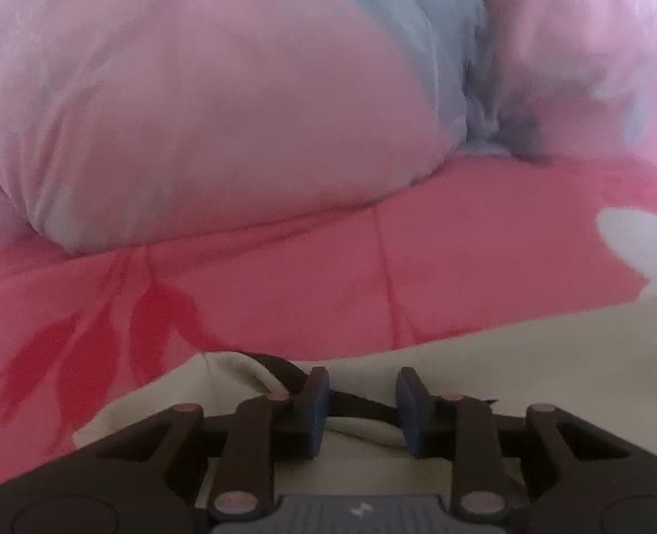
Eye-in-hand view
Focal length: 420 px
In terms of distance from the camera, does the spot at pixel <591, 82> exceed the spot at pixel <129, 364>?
Yes
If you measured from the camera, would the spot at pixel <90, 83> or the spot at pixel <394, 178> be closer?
The spot at pixel <90, 83> is nearer.
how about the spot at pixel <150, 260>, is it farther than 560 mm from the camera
No
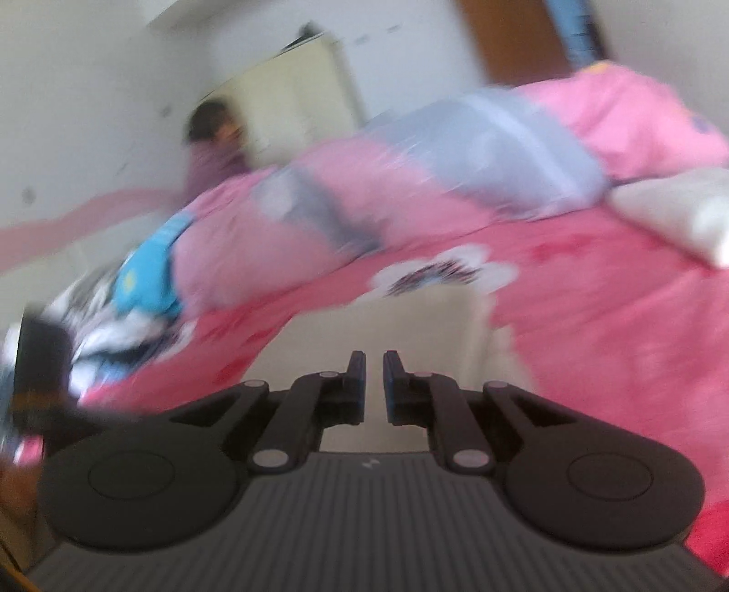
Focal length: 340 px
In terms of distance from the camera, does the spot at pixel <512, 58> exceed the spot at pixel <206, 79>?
No
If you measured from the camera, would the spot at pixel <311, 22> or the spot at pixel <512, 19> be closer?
The spot at pixel <512, 19> is nearer.
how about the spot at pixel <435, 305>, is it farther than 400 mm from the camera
No
